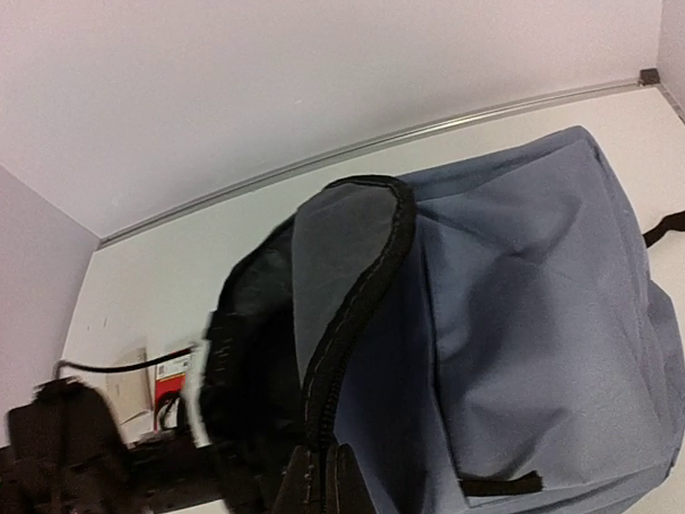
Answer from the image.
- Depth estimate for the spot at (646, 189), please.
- It's roughly 13.3 in from the lens.
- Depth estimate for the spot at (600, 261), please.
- It's roughly 9.7 in from the lens.
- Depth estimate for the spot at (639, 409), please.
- It's roughly 7.8 in from the lens.
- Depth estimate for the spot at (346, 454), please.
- It's roughly 3.3 in from the lens.
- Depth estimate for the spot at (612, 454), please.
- It's roughly 7.5 in from the lens.
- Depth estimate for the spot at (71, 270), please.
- It's roughly 28.9 in from the lens.
